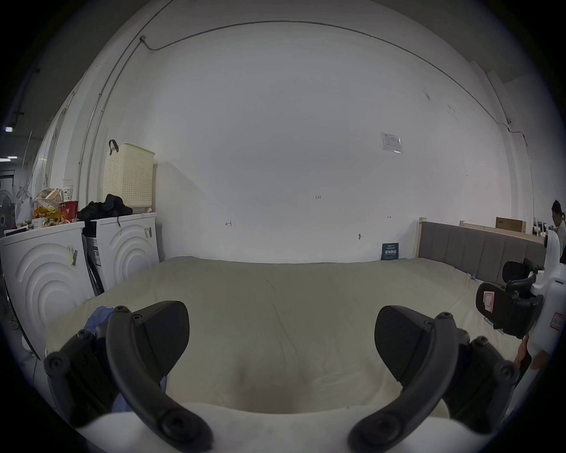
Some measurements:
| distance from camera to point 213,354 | 323 mm. |
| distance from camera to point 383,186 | 1138 mm. |
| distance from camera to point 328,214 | 1164 mm. |
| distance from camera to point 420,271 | 800 mm. |
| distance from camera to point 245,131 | 1096 mm. |
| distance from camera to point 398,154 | 1105 mm. |
